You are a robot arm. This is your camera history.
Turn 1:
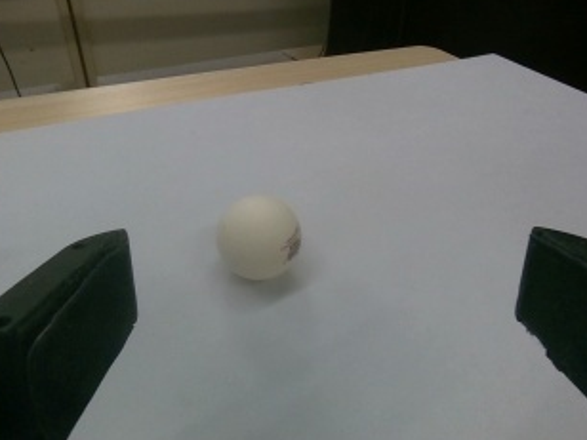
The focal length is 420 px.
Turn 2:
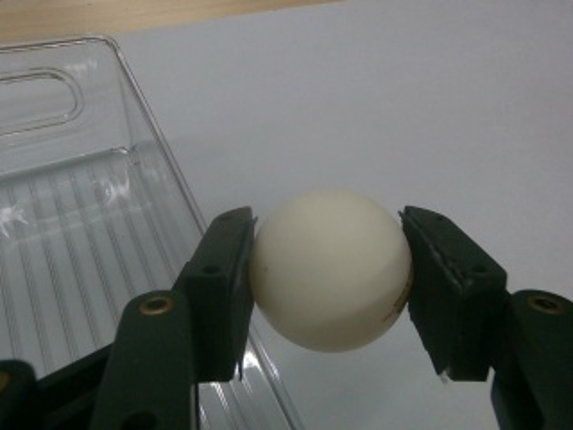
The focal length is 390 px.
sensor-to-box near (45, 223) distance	20 centimeters
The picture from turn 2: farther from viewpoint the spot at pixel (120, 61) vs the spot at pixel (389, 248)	The spot at pixel (120, 61)
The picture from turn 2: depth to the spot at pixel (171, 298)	7 centimeters
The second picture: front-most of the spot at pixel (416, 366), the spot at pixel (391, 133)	The spot at pixel (416, 366)
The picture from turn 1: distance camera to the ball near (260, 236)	18 centimeters
